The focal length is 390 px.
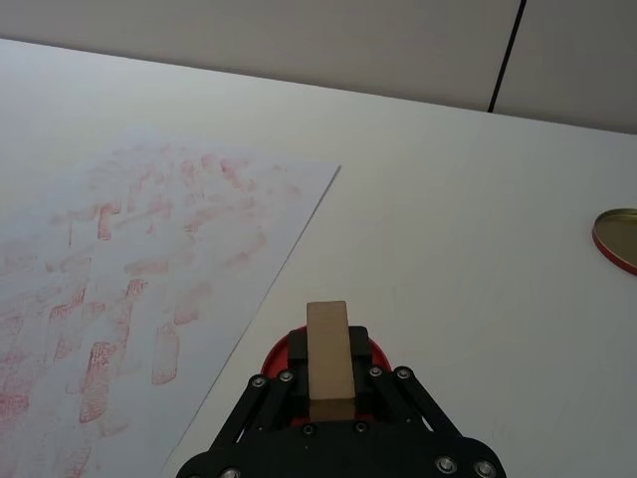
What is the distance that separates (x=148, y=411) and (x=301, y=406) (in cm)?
9.1

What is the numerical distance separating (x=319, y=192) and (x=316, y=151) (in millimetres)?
55

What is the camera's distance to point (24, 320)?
0.223 meters

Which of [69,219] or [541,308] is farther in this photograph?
[69,219]

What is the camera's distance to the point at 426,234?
0.275 metres

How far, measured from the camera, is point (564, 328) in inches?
8.73

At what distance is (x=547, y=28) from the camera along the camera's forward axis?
328 mm

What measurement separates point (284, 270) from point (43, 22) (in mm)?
526

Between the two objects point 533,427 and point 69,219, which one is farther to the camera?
point 69,219

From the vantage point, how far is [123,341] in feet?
0.706

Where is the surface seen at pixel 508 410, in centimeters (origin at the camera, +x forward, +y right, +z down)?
(19.0, 9.3, 8.4)

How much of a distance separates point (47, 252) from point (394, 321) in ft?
0.759

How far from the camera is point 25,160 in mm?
337

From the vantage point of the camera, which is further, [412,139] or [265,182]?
[412,139]

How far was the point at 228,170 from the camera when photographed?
1.073 feet

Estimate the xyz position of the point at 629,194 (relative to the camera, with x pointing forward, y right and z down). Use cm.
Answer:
(29.9, 24.1, -3.4)

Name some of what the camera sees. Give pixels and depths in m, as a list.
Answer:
- stamp (329, 379): 0.148 m

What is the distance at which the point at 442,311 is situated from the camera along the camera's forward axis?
0.757 feet
